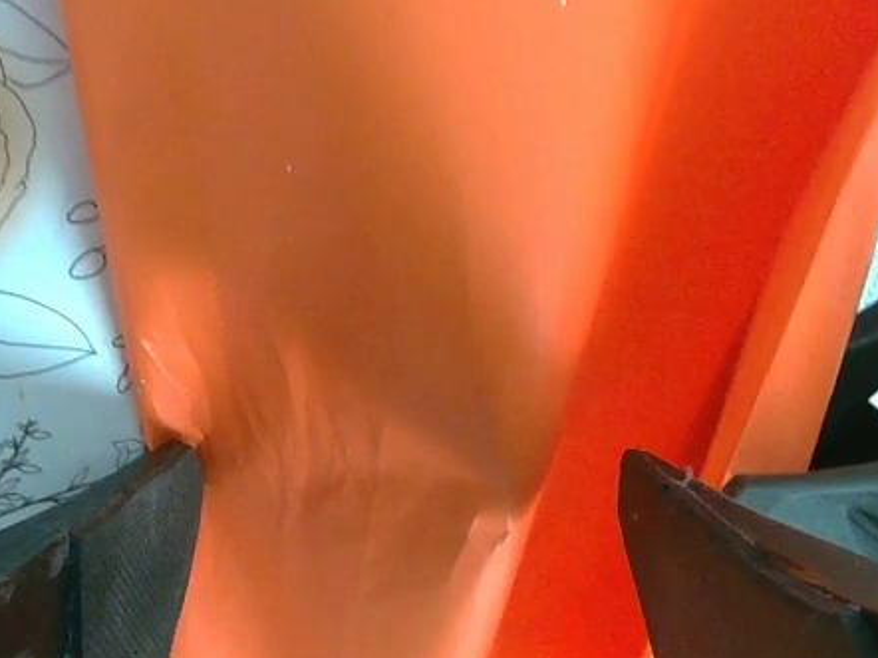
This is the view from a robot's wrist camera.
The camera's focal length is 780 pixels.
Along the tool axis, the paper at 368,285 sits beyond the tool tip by 2.2 centimeters.
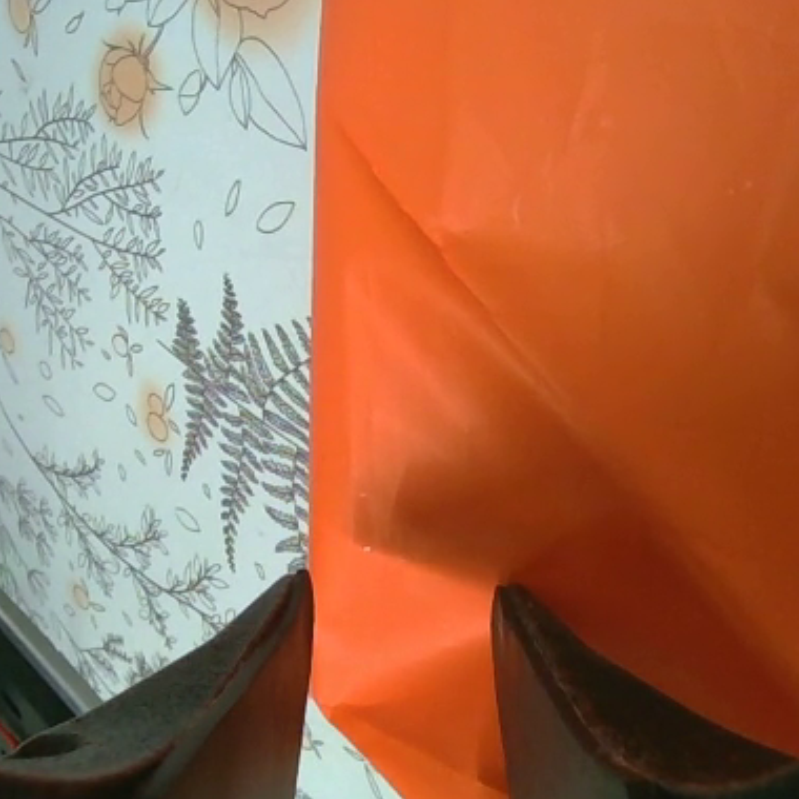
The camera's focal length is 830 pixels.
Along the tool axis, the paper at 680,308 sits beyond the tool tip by 1.7 centimeters.
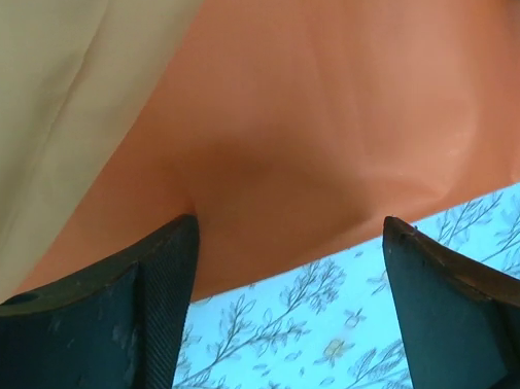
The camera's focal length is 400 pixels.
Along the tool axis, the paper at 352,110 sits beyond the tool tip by 4.1 centimeters.
